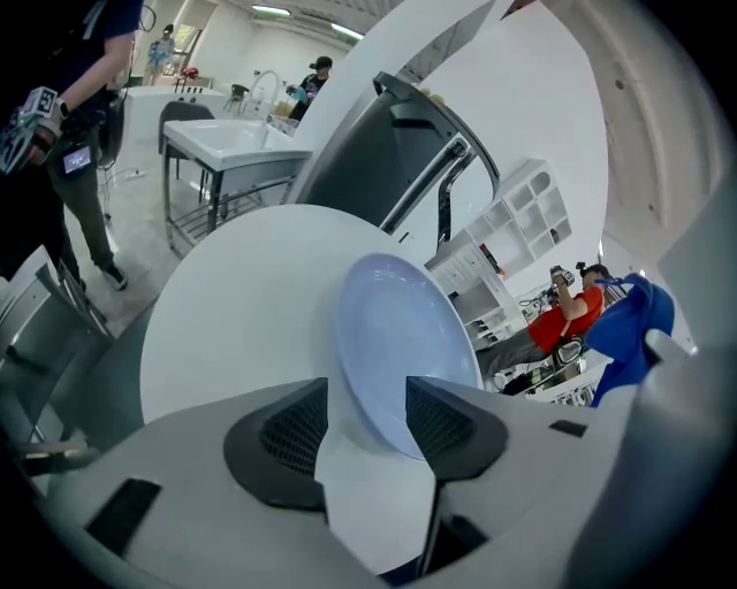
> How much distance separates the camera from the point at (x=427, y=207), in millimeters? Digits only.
638
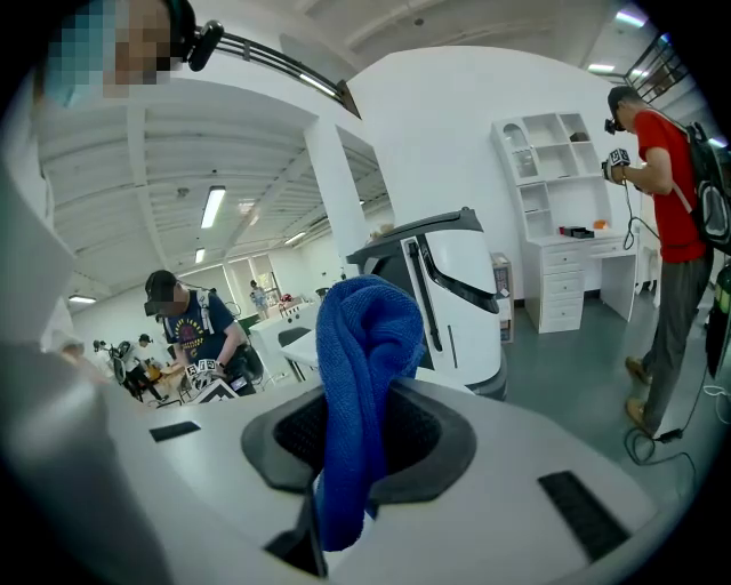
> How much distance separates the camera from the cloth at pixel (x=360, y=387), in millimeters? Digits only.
81
